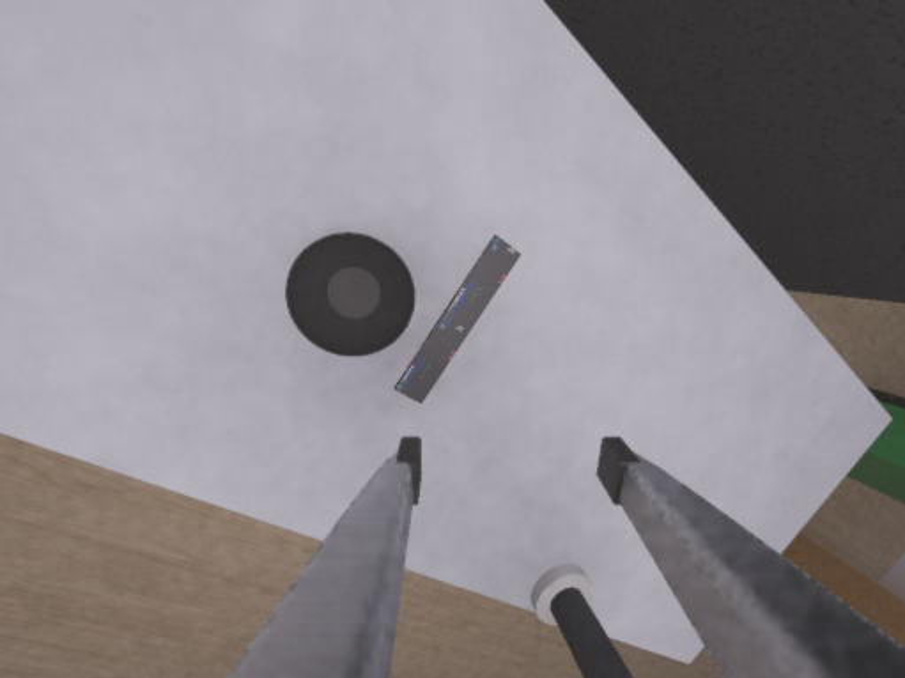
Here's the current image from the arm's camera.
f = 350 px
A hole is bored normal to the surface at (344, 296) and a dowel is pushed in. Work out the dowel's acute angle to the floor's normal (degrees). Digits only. 0
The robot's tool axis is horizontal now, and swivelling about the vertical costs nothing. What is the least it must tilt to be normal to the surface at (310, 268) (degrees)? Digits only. 46
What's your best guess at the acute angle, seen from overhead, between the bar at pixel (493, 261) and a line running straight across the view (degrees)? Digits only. 56
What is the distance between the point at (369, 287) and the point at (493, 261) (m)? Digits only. 0.126
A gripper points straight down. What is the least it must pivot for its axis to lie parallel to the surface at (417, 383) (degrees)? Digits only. 90
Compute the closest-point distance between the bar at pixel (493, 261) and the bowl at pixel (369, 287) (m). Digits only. 0.038
